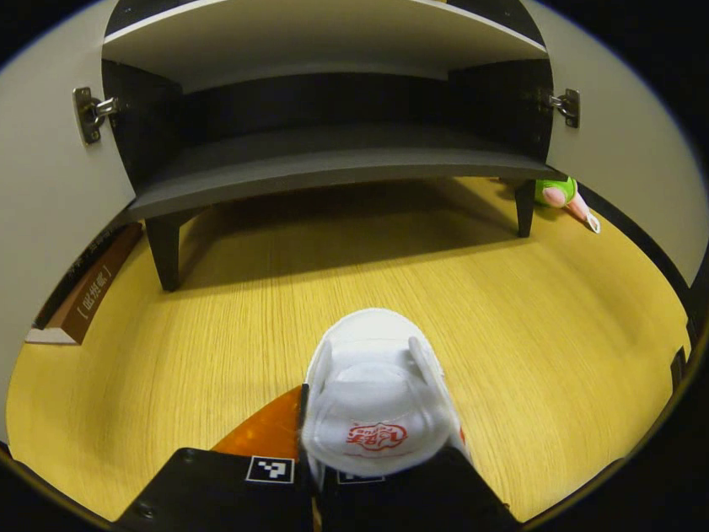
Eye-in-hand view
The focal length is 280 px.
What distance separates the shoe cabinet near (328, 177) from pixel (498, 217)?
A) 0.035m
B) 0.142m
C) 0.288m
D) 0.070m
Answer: C) 0.288m
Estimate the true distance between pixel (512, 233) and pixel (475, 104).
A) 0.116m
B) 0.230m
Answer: B) 0.230m
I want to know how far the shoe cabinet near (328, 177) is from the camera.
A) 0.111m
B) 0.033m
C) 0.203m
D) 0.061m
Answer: C) 0.203m
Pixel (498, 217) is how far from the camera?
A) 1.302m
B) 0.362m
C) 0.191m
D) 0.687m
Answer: B) 0.362m
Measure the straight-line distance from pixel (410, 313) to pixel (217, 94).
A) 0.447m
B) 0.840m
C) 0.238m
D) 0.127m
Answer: A) 0.447m
